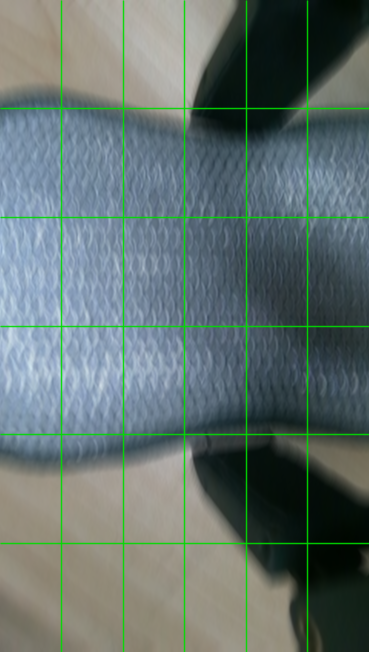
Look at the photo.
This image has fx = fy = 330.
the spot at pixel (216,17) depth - 106 mm
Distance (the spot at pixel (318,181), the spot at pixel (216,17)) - 70 mm
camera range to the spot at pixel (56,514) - 102 mm
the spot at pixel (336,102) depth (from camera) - 99 mm
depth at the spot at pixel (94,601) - 103 mm
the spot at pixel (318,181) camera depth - 83 mm
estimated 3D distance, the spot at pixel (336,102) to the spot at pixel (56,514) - 151 mm
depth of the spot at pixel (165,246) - 79 mm
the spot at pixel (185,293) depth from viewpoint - 79 mm
